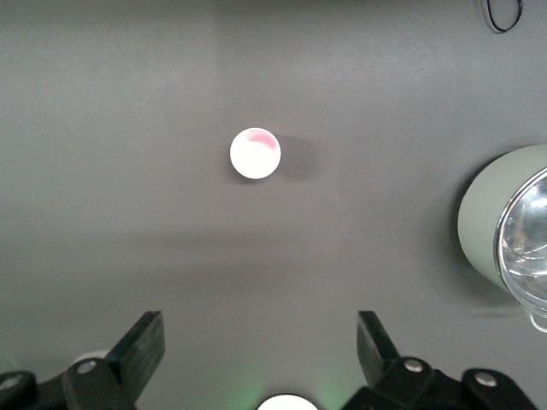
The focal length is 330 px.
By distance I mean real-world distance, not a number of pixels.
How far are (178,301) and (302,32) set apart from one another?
0.539 meters

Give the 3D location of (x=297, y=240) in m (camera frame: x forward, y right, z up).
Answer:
(0.608, 0.039, -0.063)

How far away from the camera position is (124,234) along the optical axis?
625mm

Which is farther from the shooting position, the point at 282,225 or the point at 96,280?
the point at 96,280

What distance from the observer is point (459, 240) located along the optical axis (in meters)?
0.590

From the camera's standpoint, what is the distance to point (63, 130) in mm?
589

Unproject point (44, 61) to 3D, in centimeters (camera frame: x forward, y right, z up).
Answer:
(56.6, -40.0, 25.0)

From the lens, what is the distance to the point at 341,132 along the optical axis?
1.849ft

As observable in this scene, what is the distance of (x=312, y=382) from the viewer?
0.670 meters

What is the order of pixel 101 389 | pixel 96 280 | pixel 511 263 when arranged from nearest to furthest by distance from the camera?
pixel 101 389 < pixel 511 263 < pixel 96 280

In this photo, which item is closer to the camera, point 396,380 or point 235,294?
point 396,380

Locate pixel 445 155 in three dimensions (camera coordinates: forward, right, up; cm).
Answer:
(56.1, 29.0, 8.6)

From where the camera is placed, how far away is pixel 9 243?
643 millimetres

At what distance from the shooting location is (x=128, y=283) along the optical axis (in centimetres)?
64.6

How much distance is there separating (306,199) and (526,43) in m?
0.427

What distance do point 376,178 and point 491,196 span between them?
17.4 centimetres

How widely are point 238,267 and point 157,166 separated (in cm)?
23.6

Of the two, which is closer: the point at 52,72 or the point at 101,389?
the point at 101,389

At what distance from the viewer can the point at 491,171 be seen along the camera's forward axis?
1.749 feet

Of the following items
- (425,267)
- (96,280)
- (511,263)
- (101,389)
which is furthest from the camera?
(96,280)

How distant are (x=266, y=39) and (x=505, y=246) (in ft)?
1.708

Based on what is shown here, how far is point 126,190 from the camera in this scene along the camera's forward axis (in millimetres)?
606

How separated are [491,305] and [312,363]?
359mm
